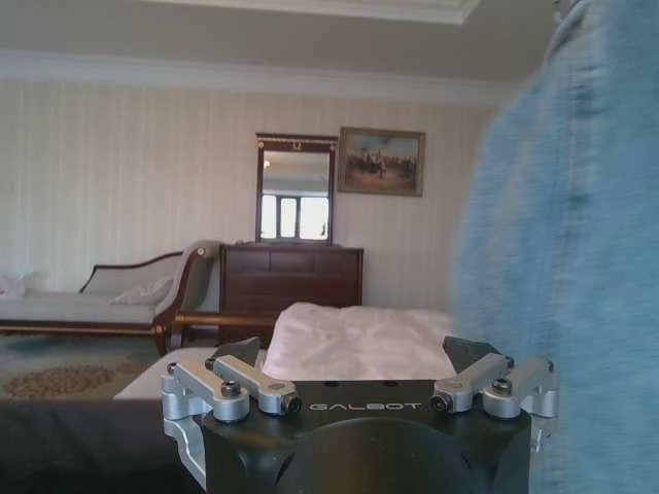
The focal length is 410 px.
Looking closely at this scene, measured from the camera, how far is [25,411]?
1.960 feet

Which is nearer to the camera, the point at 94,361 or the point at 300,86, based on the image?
the point at 94,361

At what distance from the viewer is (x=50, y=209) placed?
3.595 metres

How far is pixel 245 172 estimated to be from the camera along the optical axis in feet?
12.169

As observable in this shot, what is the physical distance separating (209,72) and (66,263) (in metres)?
2.148

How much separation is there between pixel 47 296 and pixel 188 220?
4.096 ft

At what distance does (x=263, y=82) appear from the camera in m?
3.692

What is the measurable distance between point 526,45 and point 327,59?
1578 mm

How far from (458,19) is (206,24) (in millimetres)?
1808

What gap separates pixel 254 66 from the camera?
362.5cm

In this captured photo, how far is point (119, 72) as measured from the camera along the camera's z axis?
359.6 cm

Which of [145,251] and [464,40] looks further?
[145,251]

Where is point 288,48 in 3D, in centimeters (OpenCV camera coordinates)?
(-34.0, -165.9, 328.3)

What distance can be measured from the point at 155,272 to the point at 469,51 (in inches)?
126.54

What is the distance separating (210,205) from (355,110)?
5.247 ft

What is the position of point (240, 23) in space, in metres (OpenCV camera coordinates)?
(-0.651, -1.660, 2.912)

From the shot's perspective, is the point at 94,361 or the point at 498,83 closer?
the point at 94,361

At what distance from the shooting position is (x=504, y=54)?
3.258 m

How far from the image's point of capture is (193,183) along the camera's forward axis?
12.068 ft

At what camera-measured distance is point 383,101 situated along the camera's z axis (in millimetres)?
3787

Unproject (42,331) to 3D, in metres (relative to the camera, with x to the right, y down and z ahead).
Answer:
(-2.114, 0.581, 2.959)
